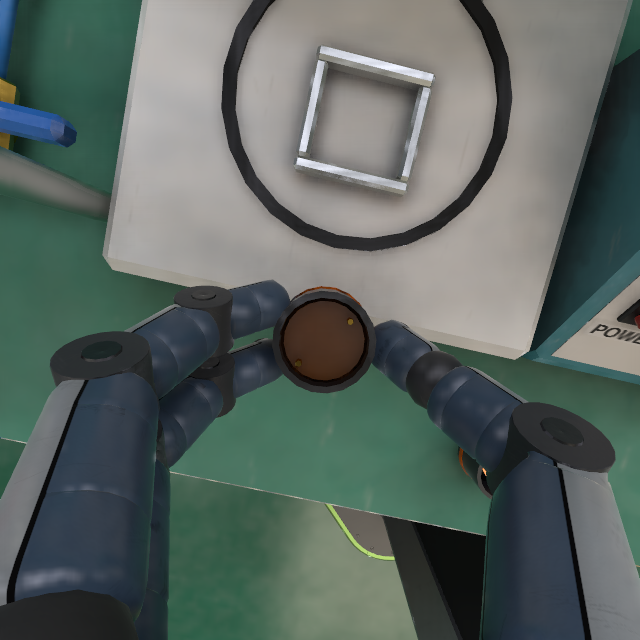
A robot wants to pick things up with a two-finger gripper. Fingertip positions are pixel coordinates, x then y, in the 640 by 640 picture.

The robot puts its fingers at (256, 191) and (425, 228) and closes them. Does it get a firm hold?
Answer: No

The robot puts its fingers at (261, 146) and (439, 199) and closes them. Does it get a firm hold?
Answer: Yes

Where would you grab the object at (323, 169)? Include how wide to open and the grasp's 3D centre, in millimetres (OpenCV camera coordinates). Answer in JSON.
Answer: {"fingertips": [[280, 106], [442, 145]], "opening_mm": 76, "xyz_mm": [19, -88, 161]}

